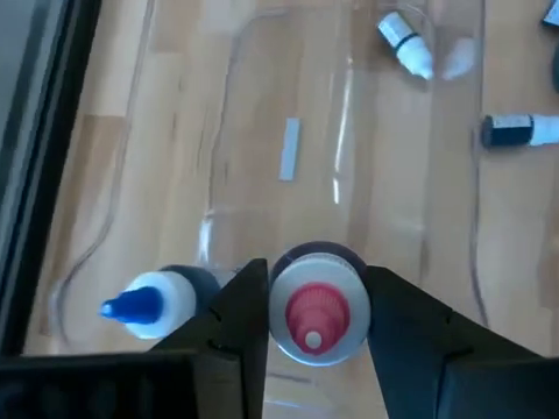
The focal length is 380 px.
* **measured depth of the spot at (416, 187):** 0.231 metres
* **extra depth of the spot at (373, 94) over the spot at (518, 271):** 0.041 metres
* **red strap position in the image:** red strap not found
* **red-tipped bottle pixel:** (313, 317)
